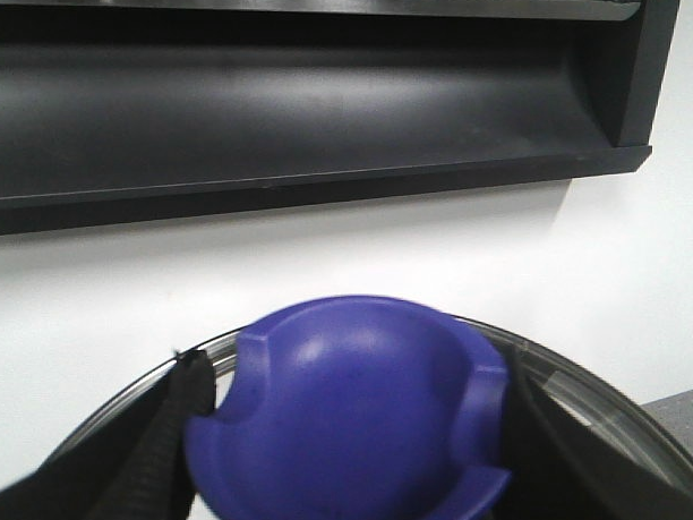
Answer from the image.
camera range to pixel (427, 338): 116 mm
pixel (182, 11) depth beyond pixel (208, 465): 260 mm
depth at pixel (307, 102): 382 mm
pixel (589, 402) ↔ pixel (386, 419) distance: 160 mm
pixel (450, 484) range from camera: 97 mm
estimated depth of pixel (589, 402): 234 mm
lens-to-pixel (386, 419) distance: 106 mm
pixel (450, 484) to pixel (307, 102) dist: 324 mm
